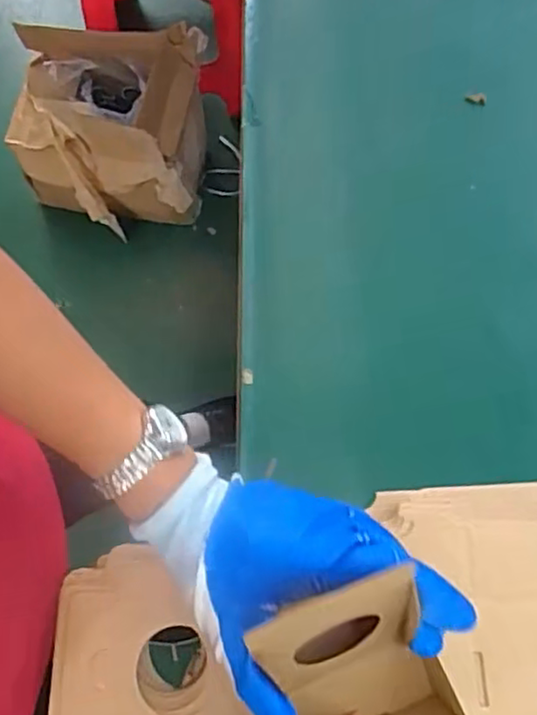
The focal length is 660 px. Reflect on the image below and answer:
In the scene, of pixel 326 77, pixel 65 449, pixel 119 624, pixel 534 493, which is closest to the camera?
pixel 65 449

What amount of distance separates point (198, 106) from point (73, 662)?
1.182 metres

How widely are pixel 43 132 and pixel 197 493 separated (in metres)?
1.043

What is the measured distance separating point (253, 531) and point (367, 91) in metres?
0.427

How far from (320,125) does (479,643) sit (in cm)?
42.8

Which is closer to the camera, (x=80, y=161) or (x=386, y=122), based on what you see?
(x=386, y=122)

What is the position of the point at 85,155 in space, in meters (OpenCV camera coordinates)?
(-0.346, -0.381, 1.195)

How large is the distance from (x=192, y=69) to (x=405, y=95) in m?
0.710

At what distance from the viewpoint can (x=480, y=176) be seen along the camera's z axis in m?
0.568

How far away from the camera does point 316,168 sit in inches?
22.55

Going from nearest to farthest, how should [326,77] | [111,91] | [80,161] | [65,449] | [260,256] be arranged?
[65,449], [260,256], [326,77], [80,161], [111,91]

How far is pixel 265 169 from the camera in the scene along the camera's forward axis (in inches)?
22.43

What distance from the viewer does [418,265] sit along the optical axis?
552 millimetres

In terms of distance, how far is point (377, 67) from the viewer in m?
0.605

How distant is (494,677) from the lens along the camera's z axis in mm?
436

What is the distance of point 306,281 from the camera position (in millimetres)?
551

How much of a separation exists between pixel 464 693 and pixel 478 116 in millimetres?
462

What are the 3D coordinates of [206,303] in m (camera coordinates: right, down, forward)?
(-0.129, -0.112, 1.335)

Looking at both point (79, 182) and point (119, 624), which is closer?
point (119, 624)

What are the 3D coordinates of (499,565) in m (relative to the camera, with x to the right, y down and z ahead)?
(0.151, 0.136, 0.453)

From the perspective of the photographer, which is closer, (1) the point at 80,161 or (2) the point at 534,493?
(2) the point at 534,493

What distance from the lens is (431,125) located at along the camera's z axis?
58.9 cm

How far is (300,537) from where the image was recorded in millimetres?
358
